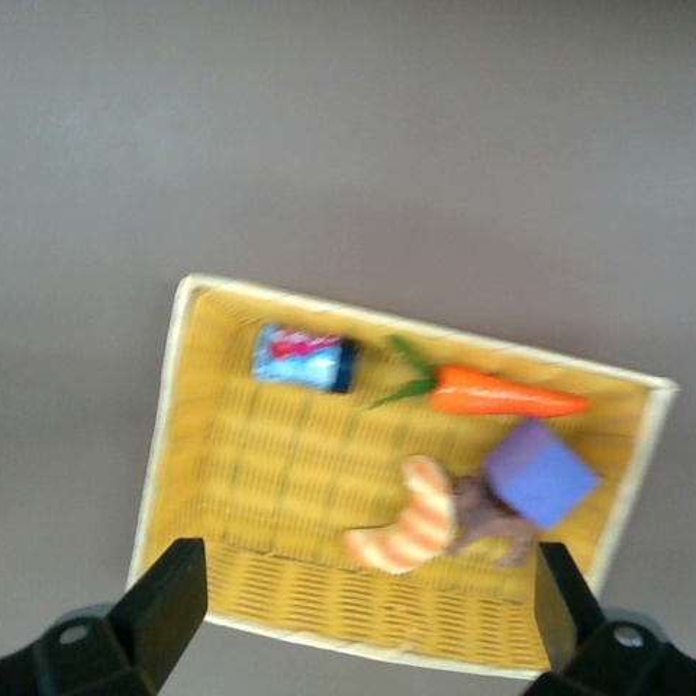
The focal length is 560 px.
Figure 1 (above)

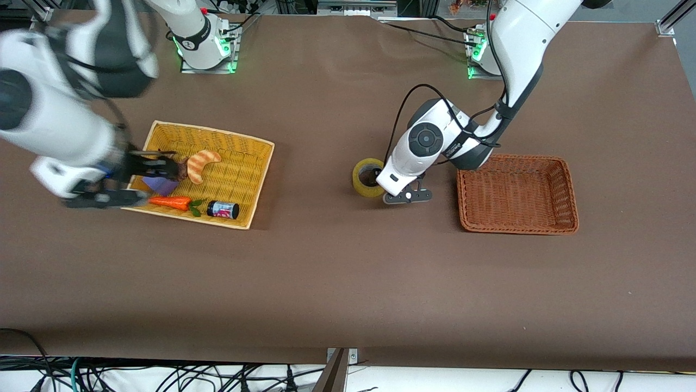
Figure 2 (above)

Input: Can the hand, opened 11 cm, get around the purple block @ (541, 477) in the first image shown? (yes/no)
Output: yes
